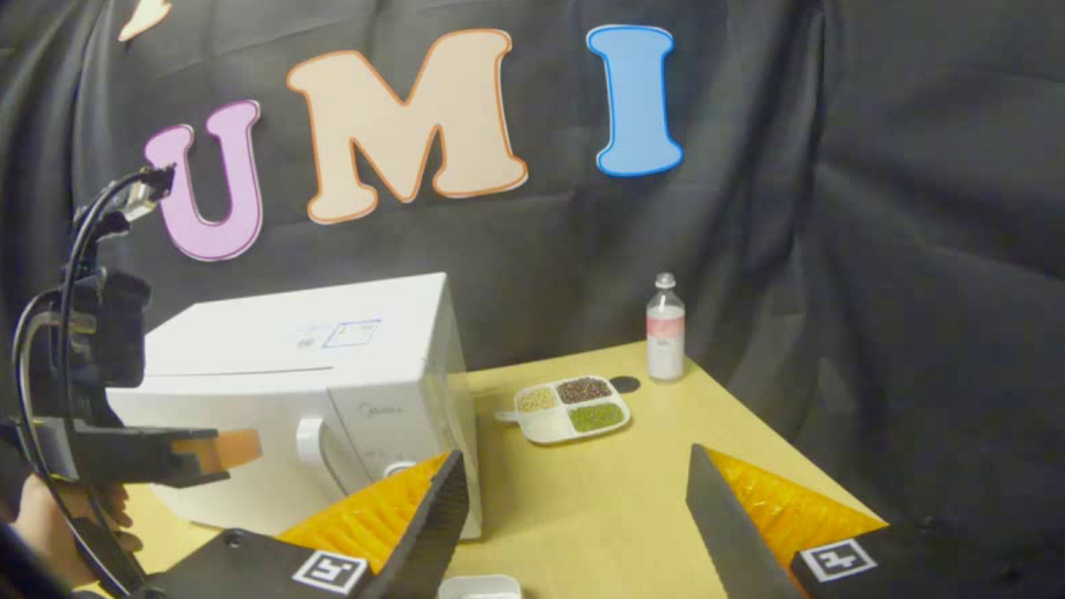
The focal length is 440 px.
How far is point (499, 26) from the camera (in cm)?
58.2
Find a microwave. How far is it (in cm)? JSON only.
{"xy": [324, 366], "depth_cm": 30.6}
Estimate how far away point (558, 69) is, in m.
0.626
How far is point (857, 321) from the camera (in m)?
0.715
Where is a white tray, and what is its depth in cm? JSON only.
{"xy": [546, 424], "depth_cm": 56.6}
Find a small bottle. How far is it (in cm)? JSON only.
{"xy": [667, 316], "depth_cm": 62.0}
